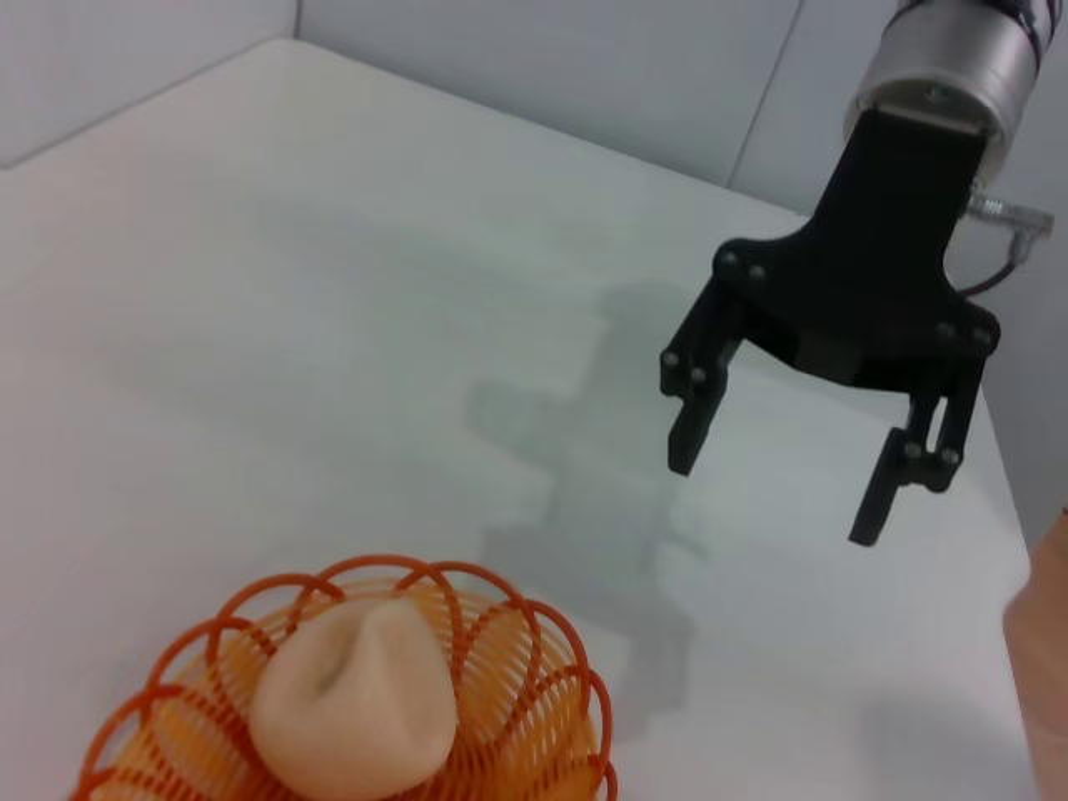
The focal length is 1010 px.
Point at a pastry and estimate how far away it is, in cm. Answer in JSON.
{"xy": [354, 703], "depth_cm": 28.1}
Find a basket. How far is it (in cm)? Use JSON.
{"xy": [551, 710], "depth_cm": 32.4}
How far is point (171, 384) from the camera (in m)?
0.45
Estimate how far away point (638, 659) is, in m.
0.39
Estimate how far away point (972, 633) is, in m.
0.47
